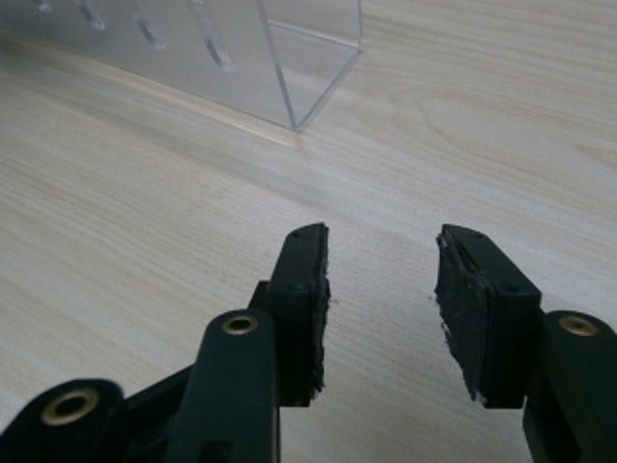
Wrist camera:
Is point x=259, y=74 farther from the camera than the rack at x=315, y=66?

No.

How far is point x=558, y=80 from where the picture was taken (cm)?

Approximately 18.6 centimeters.

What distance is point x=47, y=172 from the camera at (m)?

Approximately 0.206 meters.

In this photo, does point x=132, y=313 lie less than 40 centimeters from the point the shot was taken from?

Yes.

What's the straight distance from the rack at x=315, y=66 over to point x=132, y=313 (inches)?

Approximately 5.6 inches.

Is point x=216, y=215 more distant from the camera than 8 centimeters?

Yes.

